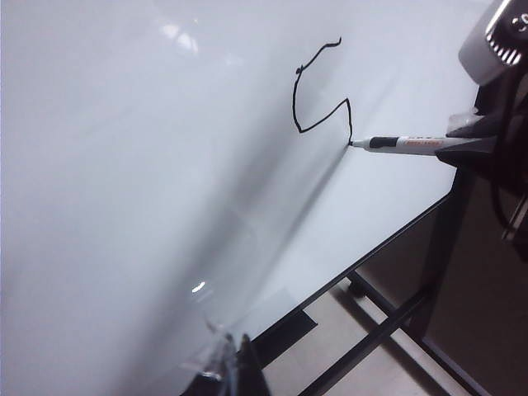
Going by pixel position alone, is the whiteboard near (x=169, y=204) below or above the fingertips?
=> above
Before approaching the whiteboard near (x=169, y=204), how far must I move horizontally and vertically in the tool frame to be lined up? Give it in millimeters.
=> 69 mm to the left / 61 mm down
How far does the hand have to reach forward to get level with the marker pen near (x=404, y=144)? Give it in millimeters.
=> 236 mm
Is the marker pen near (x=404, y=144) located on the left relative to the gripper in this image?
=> no
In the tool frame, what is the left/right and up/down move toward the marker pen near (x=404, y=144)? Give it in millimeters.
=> 120 mm to the right / 34 mm down
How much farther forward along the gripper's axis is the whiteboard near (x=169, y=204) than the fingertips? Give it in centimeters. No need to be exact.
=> 18 cm
